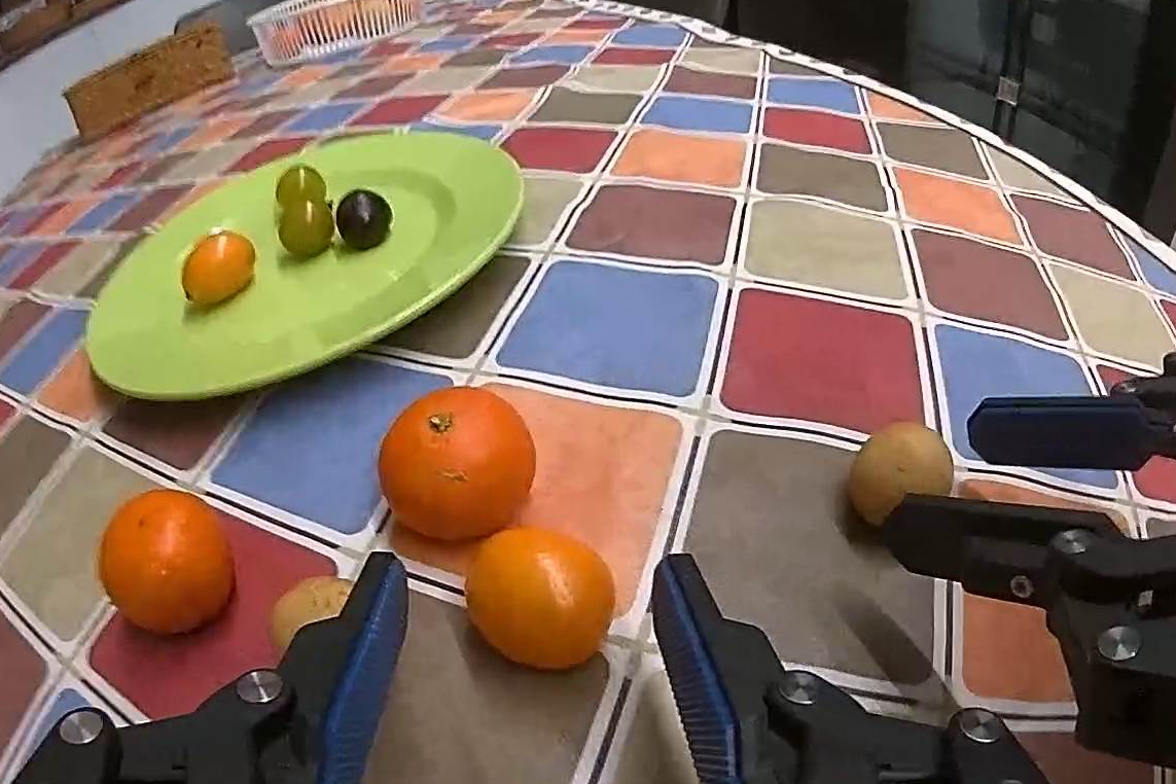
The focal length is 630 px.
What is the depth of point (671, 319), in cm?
21.6
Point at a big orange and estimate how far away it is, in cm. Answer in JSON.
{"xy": [459, 457], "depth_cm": 14.7}
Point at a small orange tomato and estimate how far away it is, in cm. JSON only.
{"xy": [218, 266], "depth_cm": 24.8}
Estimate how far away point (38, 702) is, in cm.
13.4
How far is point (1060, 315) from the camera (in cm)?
19.2
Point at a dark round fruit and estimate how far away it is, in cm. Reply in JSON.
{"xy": [361, 216], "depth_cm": 26.3}
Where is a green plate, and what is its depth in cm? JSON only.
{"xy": [453, 192], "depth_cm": 28.7}
